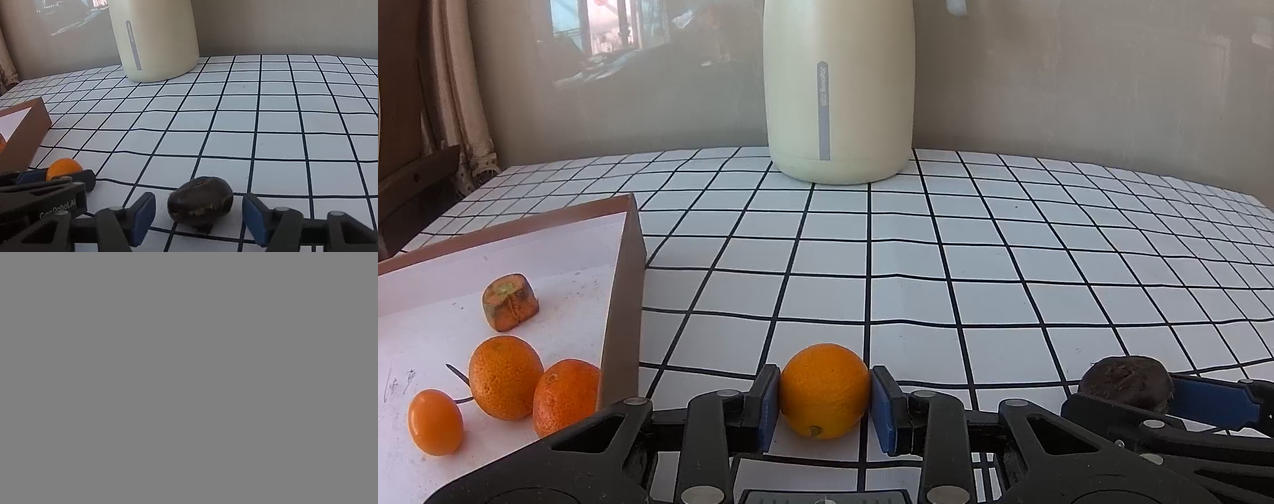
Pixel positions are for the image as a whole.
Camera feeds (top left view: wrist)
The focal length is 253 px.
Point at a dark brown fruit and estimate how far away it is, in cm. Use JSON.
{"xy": [201, 204], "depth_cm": 12.9}
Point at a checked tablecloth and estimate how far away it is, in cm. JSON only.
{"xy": [324, 129], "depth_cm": 22.6}
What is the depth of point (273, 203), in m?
0.167
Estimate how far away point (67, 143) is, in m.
0.273
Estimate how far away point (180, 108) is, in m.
0.299
